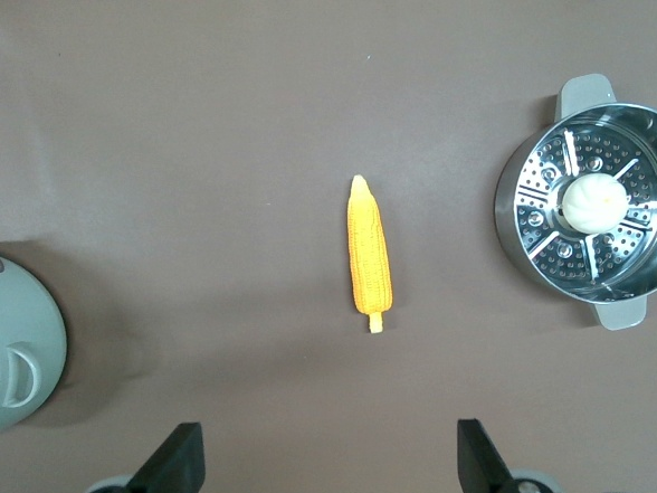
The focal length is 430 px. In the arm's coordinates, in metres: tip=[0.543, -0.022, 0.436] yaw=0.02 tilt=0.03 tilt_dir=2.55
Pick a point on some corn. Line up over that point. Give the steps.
Corn: pixel (371, 284)
Where the gripper would land: (356, 284)
Gap right in the image ≈ 0.020 m
Gap up in the image ≈ 0.001 m
Image right, in the arm's axes = (cos(yaw), sin(yaw)) = (cos(0.02), sin(0.02)) = (1.000, 0.020)
Image up, in the arm's axes = (-sin(yaw), cos(yaw)) = (-0.020, 1.000)
Move = gap right · image right + gap up · image up = 0.020 · (1.000, 0.020) + 0.001 · (-0.020, 1.000) = (0.020, 0.001) m
Target = tip + move = (0.543, -0.022) + (0.020, 0.001) = (0.563, -0.021) m
Length of the move = √(0.020² + 0.001²) = 0.02002 m
Lined up already (within 0.02 m)? 0.02002 ≥ 0.02, so no
